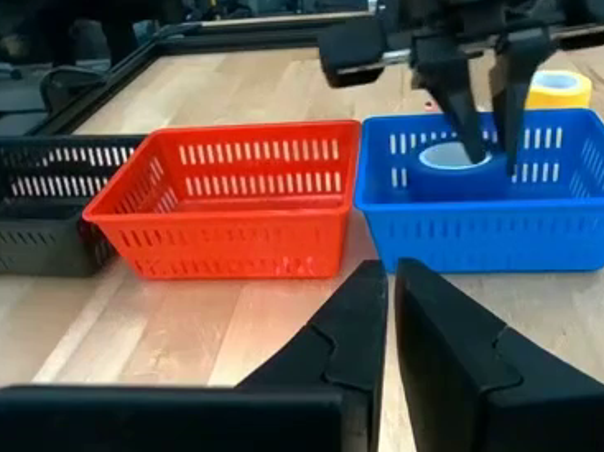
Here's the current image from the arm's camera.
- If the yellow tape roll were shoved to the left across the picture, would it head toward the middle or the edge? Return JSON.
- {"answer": "the middle"}
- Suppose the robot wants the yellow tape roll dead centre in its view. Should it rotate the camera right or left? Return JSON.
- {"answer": "right"}
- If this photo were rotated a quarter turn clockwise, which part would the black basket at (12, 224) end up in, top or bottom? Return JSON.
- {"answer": "top"}
